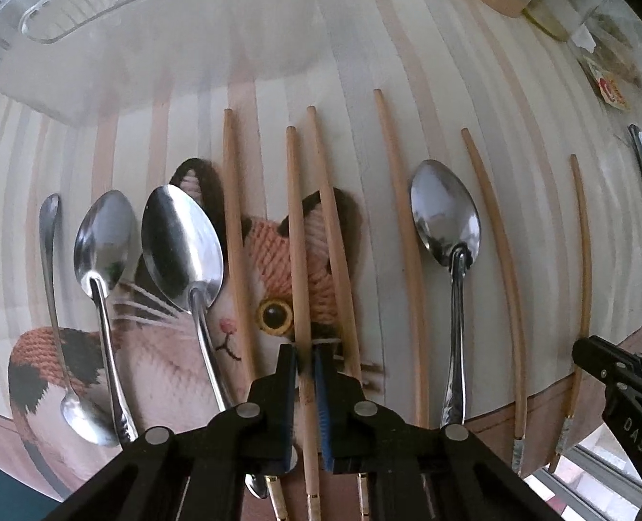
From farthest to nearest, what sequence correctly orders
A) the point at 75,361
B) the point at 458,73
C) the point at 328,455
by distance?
the point at 458,73, the point at 75,361, the point at 328,455

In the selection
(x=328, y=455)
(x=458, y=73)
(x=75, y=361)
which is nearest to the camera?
(x=328, y=455)

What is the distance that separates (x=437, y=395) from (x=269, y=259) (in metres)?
0.12

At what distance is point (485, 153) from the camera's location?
0.16 m

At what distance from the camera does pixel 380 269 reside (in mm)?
146

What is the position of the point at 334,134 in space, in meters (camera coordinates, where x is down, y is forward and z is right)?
(-0.068, 0.149, 0.008)

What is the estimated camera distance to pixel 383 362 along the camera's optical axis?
144 mm

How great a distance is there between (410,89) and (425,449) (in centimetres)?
18.4

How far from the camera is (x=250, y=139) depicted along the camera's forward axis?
0.14m

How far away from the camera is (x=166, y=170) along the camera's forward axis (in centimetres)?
13.9

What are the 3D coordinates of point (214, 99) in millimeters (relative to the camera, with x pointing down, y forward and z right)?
(-93, 143, -59)

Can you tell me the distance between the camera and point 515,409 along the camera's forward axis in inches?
5.97

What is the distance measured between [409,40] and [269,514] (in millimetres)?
325

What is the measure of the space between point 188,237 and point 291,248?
5.0cm

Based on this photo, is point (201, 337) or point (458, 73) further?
point (458, 73)

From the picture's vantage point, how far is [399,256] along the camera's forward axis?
147mm

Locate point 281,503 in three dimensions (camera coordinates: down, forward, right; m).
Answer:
(0.139, 0.125, -0.020)

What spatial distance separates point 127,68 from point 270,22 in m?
0.10

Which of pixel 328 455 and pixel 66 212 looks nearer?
pixel 328 455

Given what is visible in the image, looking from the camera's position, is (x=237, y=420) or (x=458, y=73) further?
(x=458, y=73)

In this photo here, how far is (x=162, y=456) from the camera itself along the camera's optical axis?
0.173ft

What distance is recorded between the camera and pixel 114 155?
0.14 metres

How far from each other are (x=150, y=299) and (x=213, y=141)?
0.09 meters
